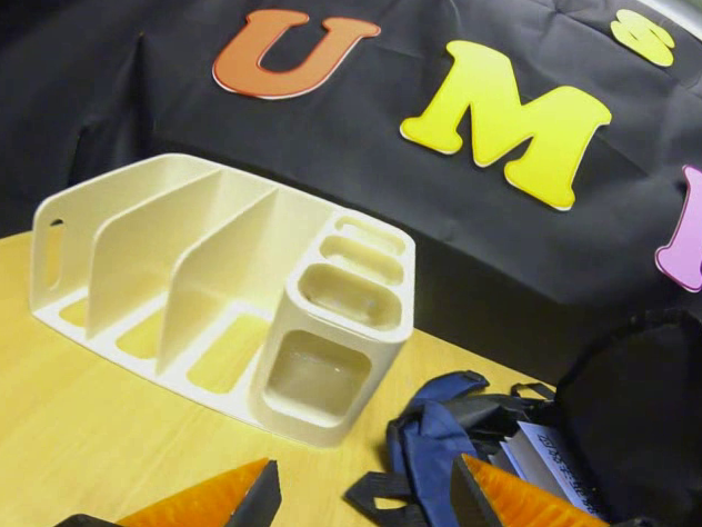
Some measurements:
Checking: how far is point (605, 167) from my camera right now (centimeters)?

Roughly 51.1 cm.

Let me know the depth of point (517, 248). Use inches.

Depth: 22.5 in.

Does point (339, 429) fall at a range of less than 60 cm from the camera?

Yes

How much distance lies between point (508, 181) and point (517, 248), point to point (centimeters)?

Best guess: 13.6 cm.

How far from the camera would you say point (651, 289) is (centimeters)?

It's about 51.4 cm away.

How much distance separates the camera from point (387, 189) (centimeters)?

It's 59.1 cm away.

